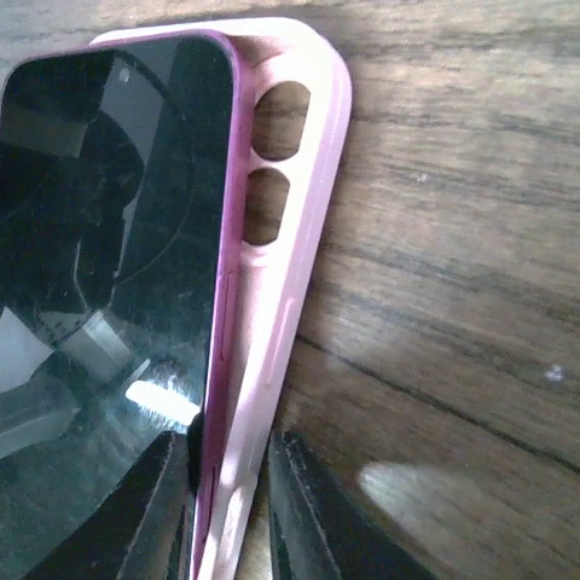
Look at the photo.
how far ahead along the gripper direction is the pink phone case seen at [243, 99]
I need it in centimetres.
2.2
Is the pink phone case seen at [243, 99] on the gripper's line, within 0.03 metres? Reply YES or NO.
NO.
